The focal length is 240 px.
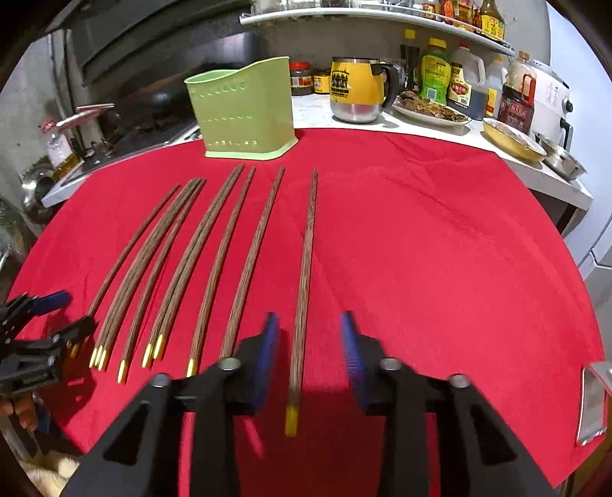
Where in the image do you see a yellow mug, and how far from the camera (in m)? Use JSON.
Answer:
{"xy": [354, 90], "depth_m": 0.321}

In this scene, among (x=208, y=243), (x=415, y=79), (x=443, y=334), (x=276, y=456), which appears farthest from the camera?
(x=415, y=79)

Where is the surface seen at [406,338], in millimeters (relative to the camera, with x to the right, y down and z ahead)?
(61, 48, 133)

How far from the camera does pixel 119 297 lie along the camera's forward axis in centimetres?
15.8

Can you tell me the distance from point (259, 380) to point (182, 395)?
0.029 metres

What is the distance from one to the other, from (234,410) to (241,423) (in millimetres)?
62

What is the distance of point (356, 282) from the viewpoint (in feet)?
0.532

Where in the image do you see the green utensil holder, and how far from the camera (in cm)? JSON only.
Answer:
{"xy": [244, 111], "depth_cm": 24.1}

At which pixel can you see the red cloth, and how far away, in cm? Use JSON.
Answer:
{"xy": [440, 248], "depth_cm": 17.6}

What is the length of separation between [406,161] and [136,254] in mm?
336

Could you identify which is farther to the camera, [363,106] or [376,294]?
[363,106]

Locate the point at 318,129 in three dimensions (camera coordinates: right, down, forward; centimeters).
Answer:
(1.7, -22.2, 35.2)

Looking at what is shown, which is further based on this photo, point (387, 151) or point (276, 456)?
point (387, 151)

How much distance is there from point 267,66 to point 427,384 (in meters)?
0.315

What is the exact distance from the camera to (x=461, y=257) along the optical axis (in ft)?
0.552

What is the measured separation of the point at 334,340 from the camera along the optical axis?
137 millimetres

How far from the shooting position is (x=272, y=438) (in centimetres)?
10.1

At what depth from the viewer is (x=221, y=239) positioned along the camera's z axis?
199 mm

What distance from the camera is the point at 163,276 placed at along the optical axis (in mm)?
177

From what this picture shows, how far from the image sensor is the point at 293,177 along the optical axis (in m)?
0.254
